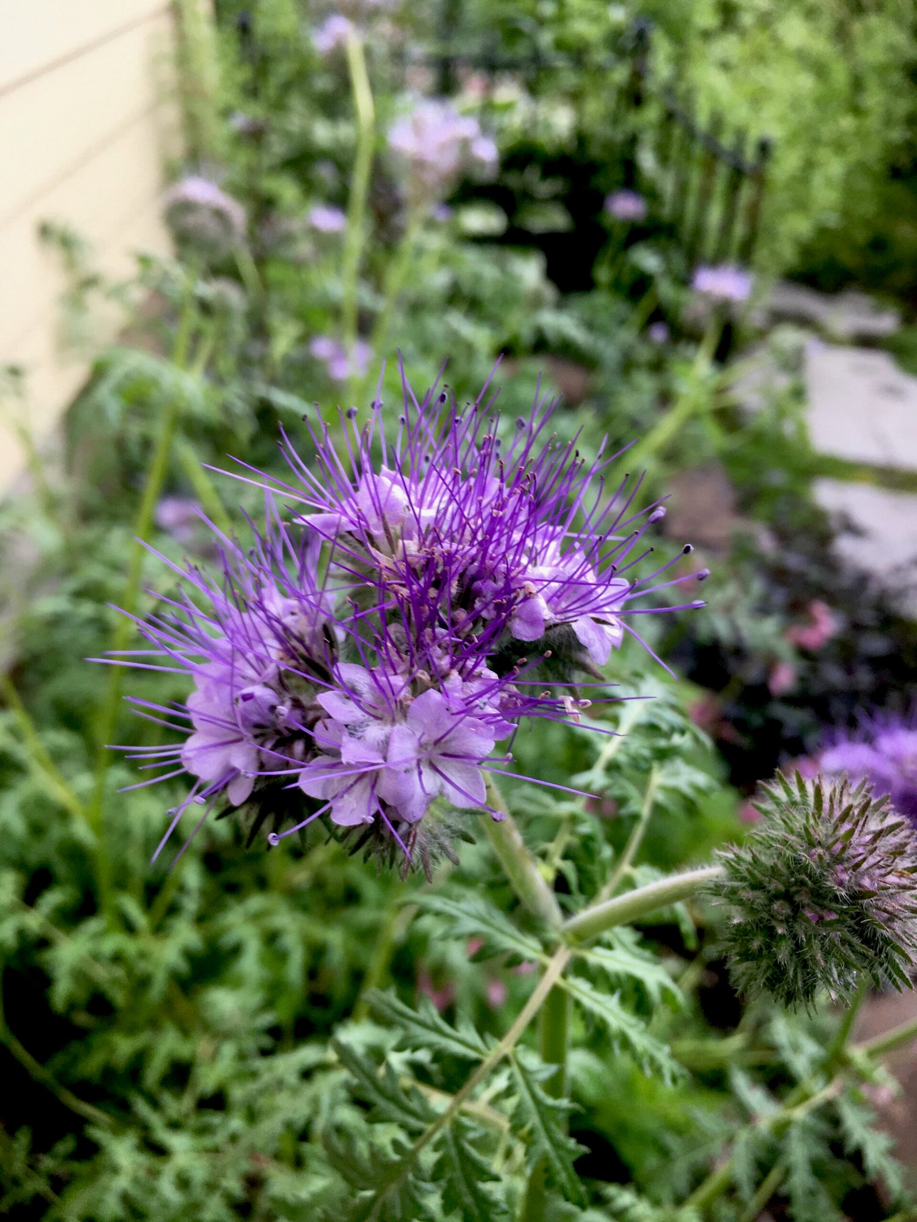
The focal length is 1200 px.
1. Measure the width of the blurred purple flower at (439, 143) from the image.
About 4.1 cm
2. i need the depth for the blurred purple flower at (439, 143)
About 44.5 cm
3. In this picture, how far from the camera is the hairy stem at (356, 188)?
About 40.8 cm
